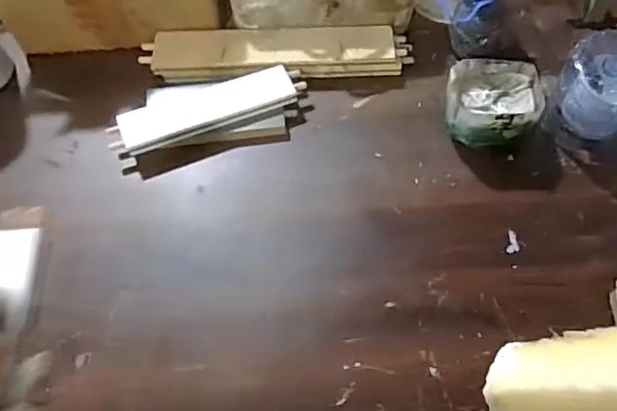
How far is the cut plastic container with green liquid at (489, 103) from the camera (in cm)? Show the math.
Opposite edges: (445, 103), (545, 103)
True size ≈ 11.5 cm
Apparent size = 545 - 445 = 100 px
Focal length ≈ 540 px
Distance = focal length · true size / apparent size = 540 · 11.5 / 100 = 62.1 cm
